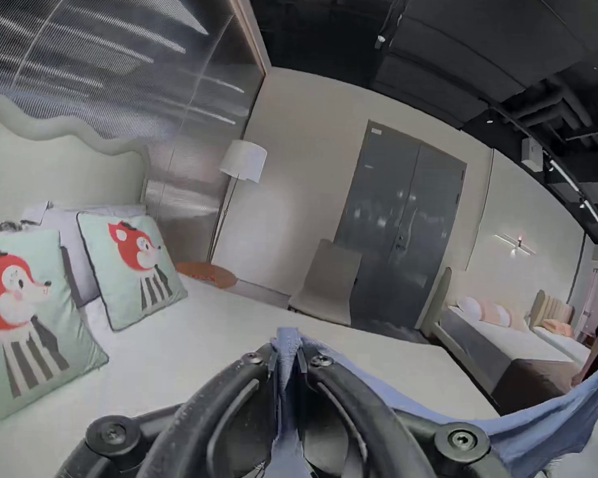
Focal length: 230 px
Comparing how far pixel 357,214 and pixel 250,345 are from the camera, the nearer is pixel 250,345.
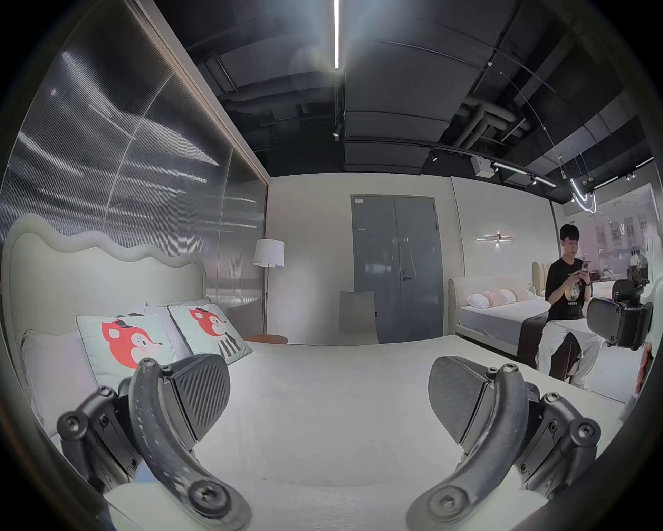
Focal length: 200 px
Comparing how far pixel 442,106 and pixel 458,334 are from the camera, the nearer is pixel 442,106.
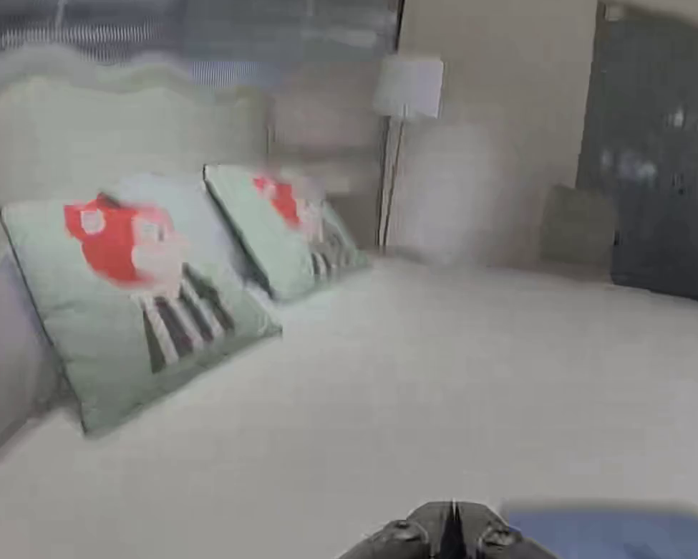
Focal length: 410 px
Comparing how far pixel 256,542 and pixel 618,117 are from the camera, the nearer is pixel 256,542.
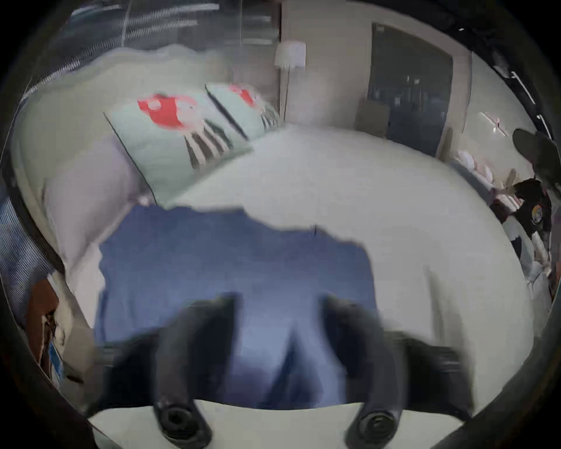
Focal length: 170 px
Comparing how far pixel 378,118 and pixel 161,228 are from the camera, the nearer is pixel 161,228.
